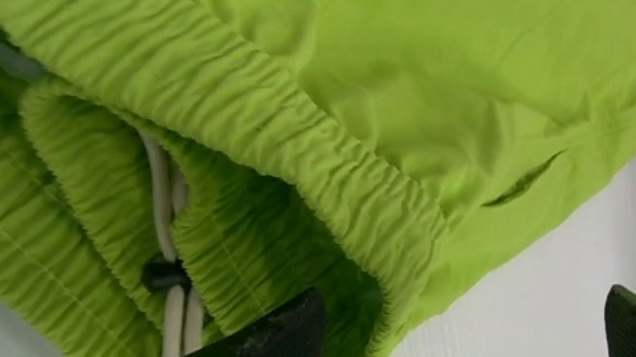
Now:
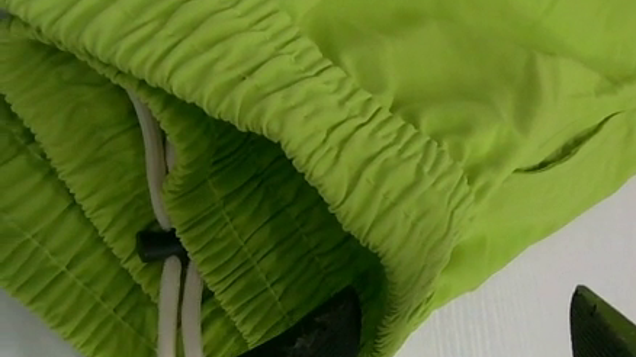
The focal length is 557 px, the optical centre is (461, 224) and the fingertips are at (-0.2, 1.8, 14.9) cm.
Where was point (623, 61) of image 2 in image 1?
[567, 105]
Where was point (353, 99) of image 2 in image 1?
[346, 145]
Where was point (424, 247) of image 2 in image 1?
[411, 273]
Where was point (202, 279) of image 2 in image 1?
[204, 306]
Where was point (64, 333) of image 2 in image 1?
out of view
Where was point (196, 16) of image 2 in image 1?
[215, 75]
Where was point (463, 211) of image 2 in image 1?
[441, 241]
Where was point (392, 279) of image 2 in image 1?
[388, 300]
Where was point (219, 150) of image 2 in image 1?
[223, 189]
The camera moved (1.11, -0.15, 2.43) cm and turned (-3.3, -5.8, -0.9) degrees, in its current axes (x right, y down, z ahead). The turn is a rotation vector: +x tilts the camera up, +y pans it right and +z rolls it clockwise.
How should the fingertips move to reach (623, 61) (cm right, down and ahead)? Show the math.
Match in image 1: (567, 105)
Lens distortion: small
With the camera's turn undone = (567, 105) rotated by (3.3, 5.8, 0.9) degrees = (631, 70)
Disparity in y = 70 - 61 = 9 px, too small to triangulate
Depth by eye ≈ 31.3 cm
Right of the camera = (x - centre x) × depth / focal length = (623 - 461) × 31.3 / 557 = 9.1 cm
Down from the camera = (y - centre y) × depth / focal length = (61 - 224) × 31.3 / 557 = -9.2 cm
Offset = (right, down, depth) - fingertips = (9.1, -9.2, 31.3) - (-0.2, 1.8, 14.9) = (9.3, -11.0, 16.4) cm
Is that point where the fingertips would close? no
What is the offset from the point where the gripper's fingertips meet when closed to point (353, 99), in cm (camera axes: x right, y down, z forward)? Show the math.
Match in image 1: (346, 145)
Lens distortion: small
With the camera's turn undone = (346, 145) rotated by (3.3, 5.8, 0.9) degrees = (404, 112)
Disparity in x = 404 - 353 = 51 px
Pixels from centre = 404 - 461 = -57 px
Depth = (focal length × move right - pixels from centre × move ahead) / disparity = (557 × 1.11 - (-57) × 2.43) / 51 = (618.27 - (-138.51)) / 51 = 756.78 / 51 = 14.8 cm
Right of the camera = (x - centre x) × depth / focal length = (353 - 461) × 14.8 / 557 = -2.9 cm
Down from the camera = (y - centre y) × depth / focal length = (99 - 224) × 14.8 / 557 = -3.3 cm
Offset = (right, down, depth) - fingertips = (-2.9, -3.3, 14.8) - (-0.2, 1.8, 14.9) = (-2.7, -5.1, -0.1) cm
Is that point where the fingertips would close? no
